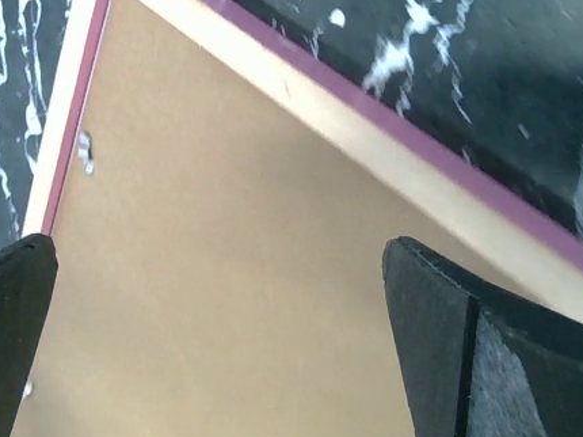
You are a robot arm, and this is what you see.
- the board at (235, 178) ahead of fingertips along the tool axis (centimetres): 8.1
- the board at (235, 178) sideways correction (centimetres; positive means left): -0.4
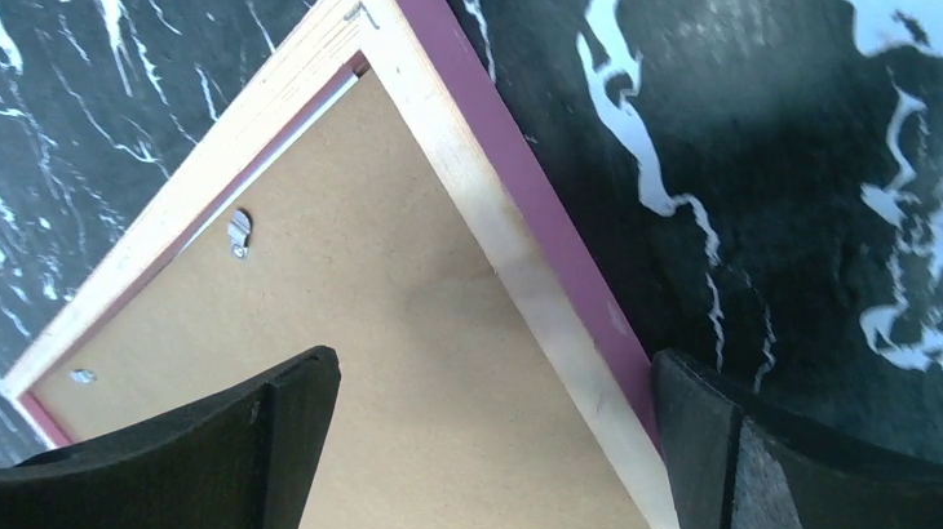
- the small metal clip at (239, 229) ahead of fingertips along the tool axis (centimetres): 6.6
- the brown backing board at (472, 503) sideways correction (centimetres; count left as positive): 1.0
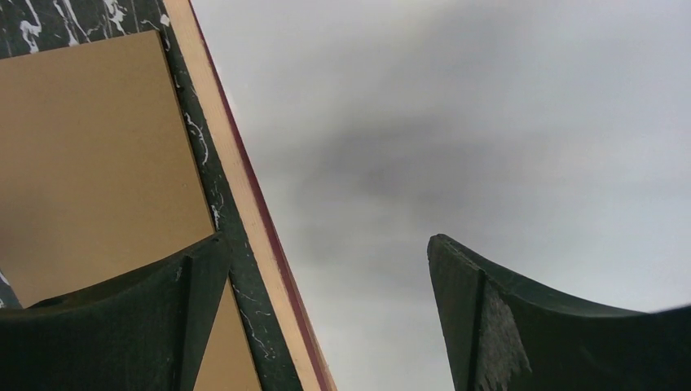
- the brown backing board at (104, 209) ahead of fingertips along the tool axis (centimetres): 9.9
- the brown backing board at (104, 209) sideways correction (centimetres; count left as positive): 19.0
